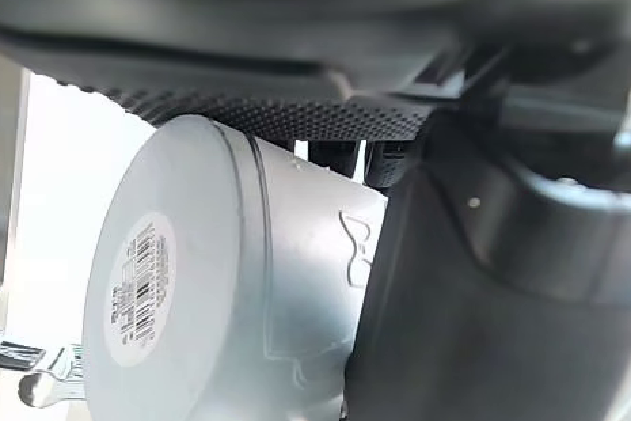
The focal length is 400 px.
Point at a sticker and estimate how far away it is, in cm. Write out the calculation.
Position in the image: (144, 268)
Edges: (134, 364), (147, 214)
Size in pixels = √((147 - 134)² + (364 - 214)²) = 151 px
Actual size ≈ 3.0 cm
Depth = focal length × actual size / size in pixels = 400 × 3.0 / 151 = 7.9 cm
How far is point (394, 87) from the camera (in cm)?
5.4
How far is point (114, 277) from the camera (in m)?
0.090
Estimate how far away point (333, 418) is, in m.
0.077
